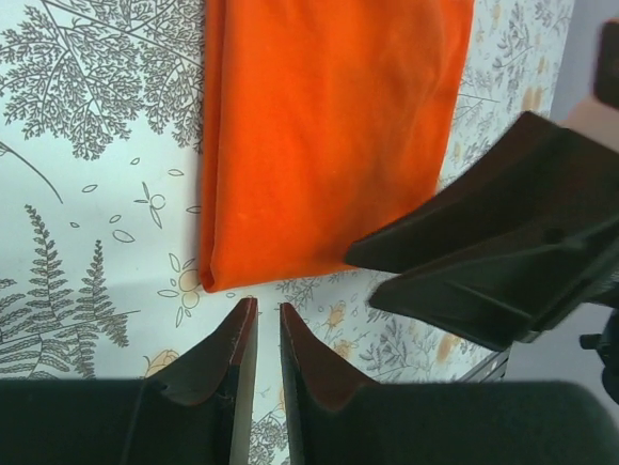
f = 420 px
Does the end effector need a leftward or rightward shift to align with the orange-red cloth seen at [331, 96]?
Right, as far as I can tell.

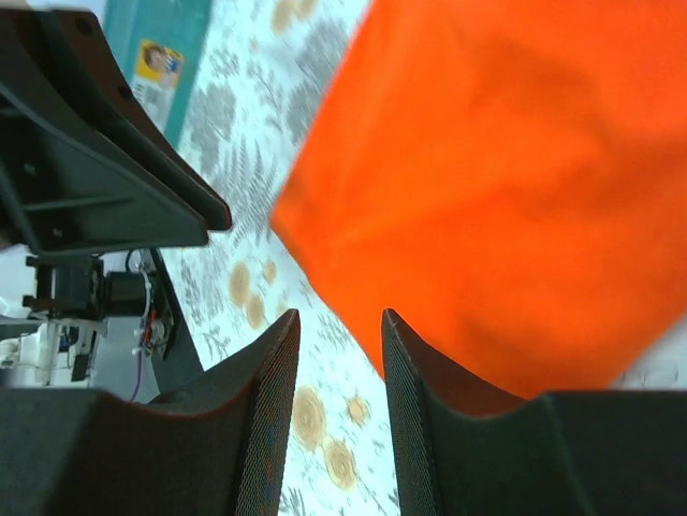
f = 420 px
Does the end effector need a leftward or rightward shift to align with the orange-red cloth seen at [487, 183]?
Right, as far as I can tell.

